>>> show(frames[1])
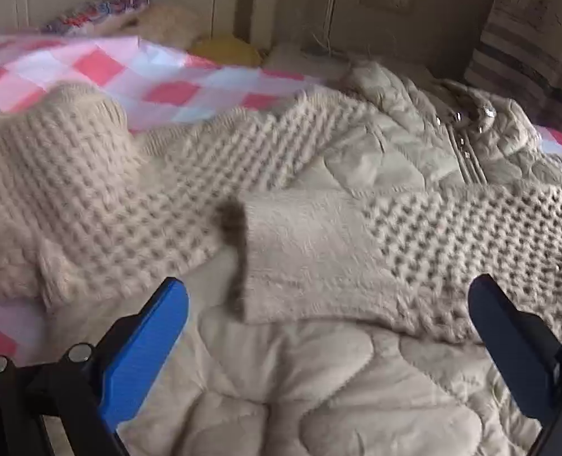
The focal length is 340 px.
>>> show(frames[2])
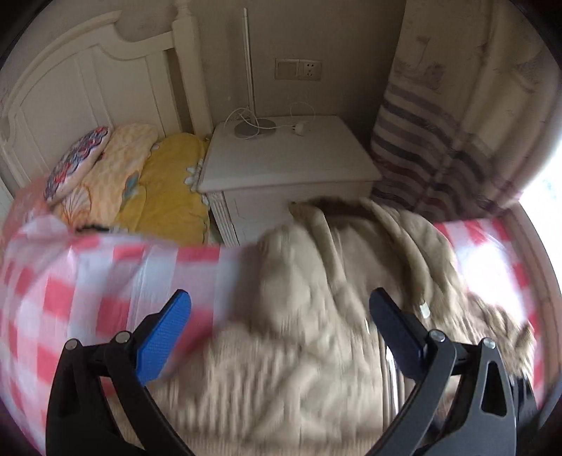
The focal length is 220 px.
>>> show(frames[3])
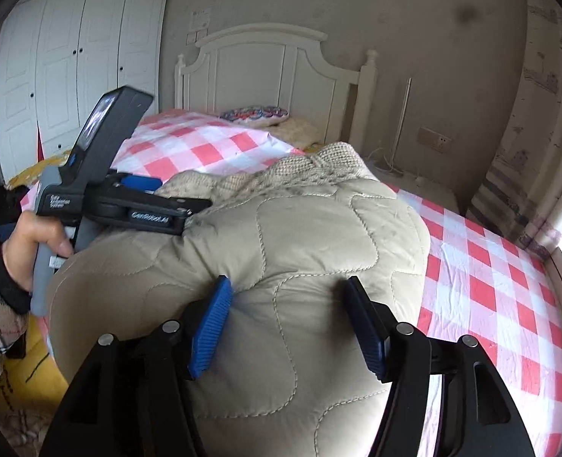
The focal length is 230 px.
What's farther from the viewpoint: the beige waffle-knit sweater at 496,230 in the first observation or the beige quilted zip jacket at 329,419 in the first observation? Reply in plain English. The farther one is the beige waffle-knit sweater.
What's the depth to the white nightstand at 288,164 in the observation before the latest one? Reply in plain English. The white nightstand at 288,164 in the observation before the latest one sits about 572 mm away.
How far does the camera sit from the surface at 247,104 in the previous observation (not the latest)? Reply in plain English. Depth: 717 mm.
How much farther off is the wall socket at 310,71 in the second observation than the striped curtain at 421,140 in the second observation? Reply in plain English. Around 122 mm deeper.
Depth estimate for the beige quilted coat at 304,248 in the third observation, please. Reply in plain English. Close to 114 mm.
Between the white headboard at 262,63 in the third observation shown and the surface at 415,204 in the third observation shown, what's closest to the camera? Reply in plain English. Pretty sure it's the surface at 415,204 in the third observation shown.
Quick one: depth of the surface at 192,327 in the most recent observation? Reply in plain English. About 75 mm.
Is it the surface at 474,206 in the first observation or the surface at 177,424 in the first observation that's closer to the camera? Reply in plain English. The surface at 177,424 in the first observation.
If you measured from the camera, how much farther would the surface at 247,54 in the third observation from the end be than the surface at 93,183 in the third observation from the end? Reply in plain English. Around 696 mm, I think.
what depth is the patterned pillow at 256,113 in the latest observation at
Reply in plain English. Close to 994 mm.
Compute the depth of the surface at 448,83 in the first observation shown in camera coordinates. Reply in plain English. About 415 mm from the camera.
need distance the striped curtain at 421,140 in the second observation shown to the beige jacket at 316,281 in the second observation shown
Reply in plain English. It's about 607 mm.
